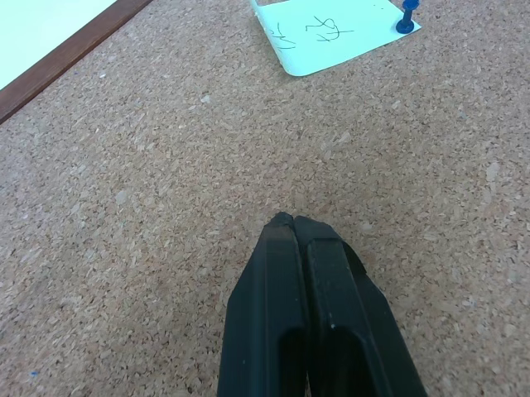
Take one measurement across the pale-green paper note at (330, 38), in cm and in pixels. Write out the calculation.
True size ~ 6.0 cm
Edges: (267, 38), (400, 38)
Size in pixels = 400 - 267 = 133 px
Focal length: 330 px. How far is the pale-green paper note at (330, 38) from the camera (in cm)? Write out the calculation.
Distance = focal length * true size / size in pixels = 330 * 6.0 / 133 = 14.9 cm
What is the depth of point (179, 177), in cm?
12.2
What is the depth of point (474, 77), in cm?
12.7
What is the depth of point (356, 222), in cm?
10.4
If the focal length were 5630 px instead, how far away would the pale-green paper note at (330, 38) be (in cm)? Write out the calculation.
Distance = focal length * true size / size in pixels = 5630 * 6.0 / 133 = 254.0 cm
